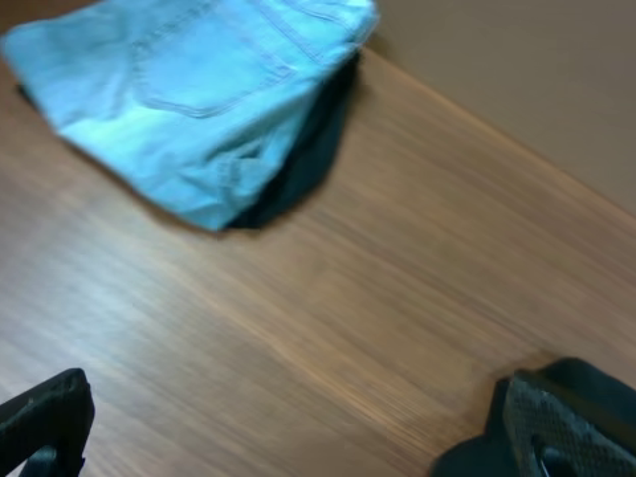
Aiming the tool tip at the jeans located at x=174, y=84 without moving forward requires 12 cm left and 2 cm up.
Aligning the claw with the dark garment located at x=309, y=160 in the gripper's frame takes 1 cm right and 4 cm down.
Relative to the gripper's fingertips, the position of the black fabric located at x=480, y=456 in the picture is lower.
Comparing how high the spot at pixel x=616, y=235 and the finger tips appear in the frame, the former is higher.
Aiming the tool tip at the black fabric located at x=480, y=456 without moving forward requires 15 cm right and 24 cm down.
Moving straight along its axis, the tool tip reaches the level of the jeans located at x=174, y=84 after 37 cm.
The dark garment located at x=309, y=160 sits 34 cm from the gripper's fingertips.
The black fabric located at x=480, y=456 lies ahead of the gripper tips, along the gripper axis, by 17 cm.
